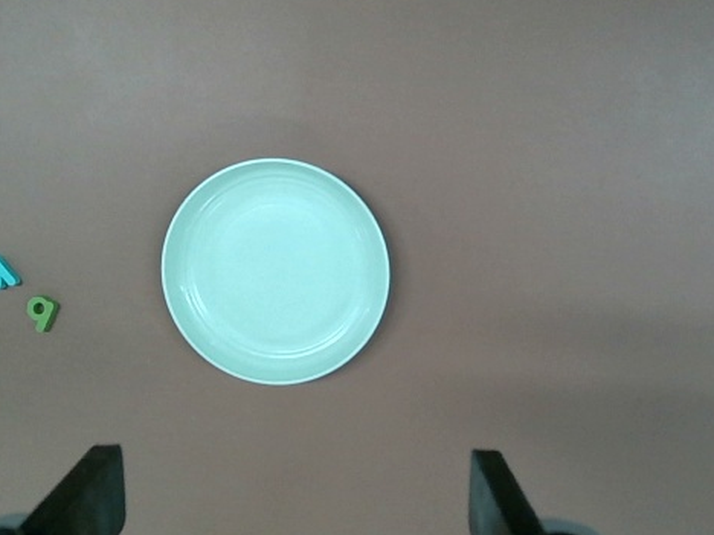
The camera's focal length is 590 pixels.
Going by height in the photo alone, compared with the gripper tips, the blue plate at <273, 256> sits higher.
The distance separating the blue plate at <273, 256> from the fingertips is 37.2 centimetres.
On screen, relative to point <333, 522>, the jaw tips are higher.
